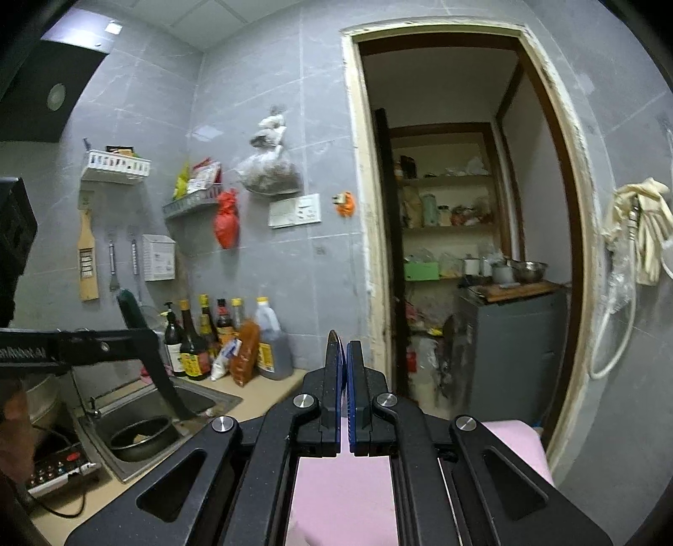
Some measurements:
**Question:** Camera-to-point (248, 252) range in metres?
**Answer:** 0.839 m

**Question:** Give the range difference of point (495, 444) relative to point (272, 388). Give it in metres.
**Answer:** -0.642 m

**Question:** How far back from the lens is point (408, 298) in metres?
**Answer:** 2.014 m

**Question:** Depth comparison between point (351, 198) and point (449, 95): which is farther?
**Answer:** point (449, 95)

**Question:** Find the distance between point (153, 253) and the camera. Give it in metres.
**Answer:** 0.729 m

